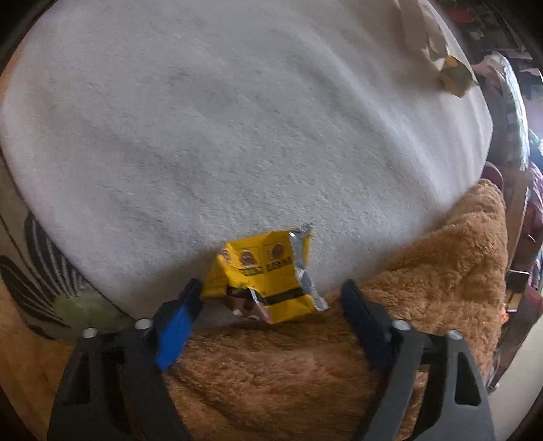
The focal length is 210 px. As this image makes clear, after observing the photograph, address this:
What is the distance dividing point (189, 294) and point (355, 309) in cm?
7.5

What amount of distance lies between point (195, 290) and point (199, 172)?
55mm

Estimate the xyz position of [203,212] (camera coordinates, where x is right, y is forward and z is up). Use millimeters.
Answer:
(-32, 94, 8)

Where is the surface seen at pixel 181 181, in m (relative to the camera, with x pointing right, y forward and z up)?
(-0.041, 0.087, 0.022)

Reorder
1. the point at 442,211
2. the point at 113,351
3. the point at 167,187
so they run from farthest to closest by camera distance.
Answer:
the point at 442,211 > the point at 167,187 > the point at 113,351

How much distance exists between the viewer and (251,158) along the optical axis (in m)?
0.09

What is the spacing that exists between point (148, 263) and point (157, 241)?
0.01 metres

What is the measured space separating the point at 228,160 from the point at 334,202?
0.06m

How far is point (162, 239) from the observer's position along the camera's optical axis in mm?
91

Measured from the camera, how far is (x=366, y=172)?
110 millimetres

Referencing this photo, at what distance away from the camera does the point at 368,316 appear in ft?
0.24

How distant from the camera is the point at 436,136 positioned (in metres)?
0.12

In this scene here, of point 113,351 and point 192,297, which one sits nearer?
point 113,351

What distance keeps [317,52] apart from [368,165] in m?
0.07

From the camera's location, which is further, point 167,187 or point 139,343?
point 167,187

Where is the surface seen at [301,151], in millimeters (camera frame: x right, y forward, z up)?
(15, 98, 39)

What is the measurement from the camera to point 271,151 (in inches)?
3.73

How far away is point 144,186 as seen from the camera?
0.08 m

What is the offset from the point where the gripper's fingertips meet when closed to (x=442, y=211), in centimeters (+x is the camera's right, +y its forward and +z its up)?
(15.1, 1.0, 5.2)

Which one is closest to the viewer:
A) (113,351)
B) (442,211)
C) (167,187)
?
(113,351)

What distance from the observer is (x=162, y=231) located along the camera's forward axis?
9.0 centimetres

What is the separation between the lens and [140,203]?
84mm

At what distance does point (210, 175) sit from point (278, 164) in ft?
0.11

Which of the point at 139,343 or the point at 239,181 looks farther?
the point at 239,181

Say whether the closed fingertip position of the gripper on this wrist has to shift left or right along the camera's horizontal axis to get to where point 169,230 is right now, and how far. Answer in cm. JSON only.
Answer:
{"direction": "left", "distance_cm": 5.0}

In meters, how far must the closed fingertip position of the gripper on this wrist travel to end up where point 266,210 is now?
0.05
